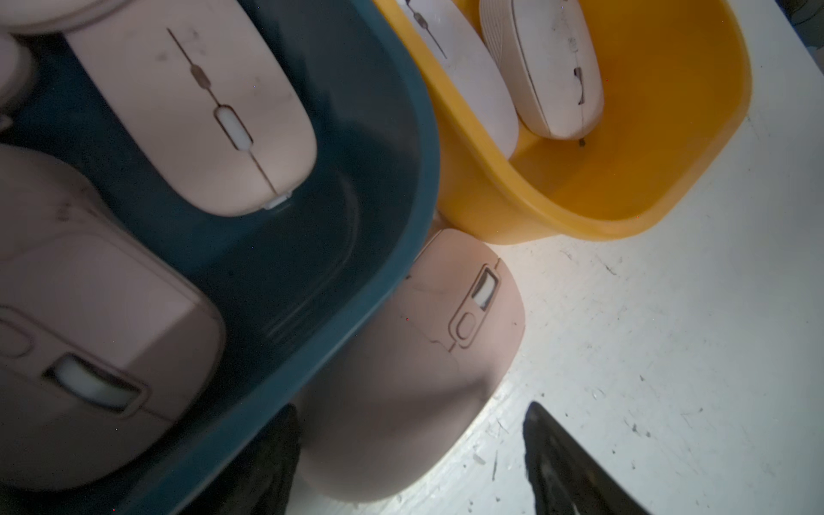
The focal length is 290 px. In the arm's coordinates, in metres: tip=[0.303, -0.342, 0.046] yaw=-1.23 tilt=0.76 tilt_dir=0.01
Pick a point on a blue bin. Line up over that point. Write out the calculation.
Blue bin: pixel (296, 269)
Spot straight below the gripper: (410, 415)
Gap right in the image ≈ -0.041 m
Gap up in the image ≈ 0.048 m
Image right, in the arm's axes = (cos(yaw), sin(yaw)) = (cos(-1.23), sin(-1.23)) = (0.334, -0.942)
Image up, in the arm's axes = (-sin(yaw), cos(yaw)) = (0.942, 0.334)
Move = gap right * image right + gap up * image up = -0.041 * (0.334, -0.942) + 0.048 * (0.942, 0.334) = (0.032, 0.055) m
Target = tip + move = (0.303, -0.342) + (0.032, 0.055) = (0.335, -0.287) m
Length of the move = sqrt(0.032^2 + 0.055^2) = 0.064 m
Lined up before moving (within 0.02 m)? 0.064 >= 0.02, so no
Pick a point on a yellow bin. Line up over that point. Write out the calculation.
Yellow bin: pixel (679, 52)
Spot straight below the gripper: (410, 415)
Gap right in the image ≈ 0.138 m
Gap up in the image ≈ 0.155 m
Image right, in the arm's axes = (cos(yaw), sin(yaw)) = (cos(-1.23), sin(-1.23)) = (0.334, -0.942)
Image up, in the arm's axes = (-sin(yaw), cos(yaw)) = (0.942, 0.334)
Move = gap right * image right + gap up * image up = 0.138 * (0.334, -0.942) + 0.155 * (0.942, 0.334) = (0.192, -0.078) m
Target = tip + move = (0.303, -0.342) + (0.192, -0.078) = (0.495, -0.420) m
Length of the move = sqrt(0.192^2 + (-0.078)^2) = 0.207 m
Lined up before moving (within 0.02 m)? 0.207 >= 0.02, so no
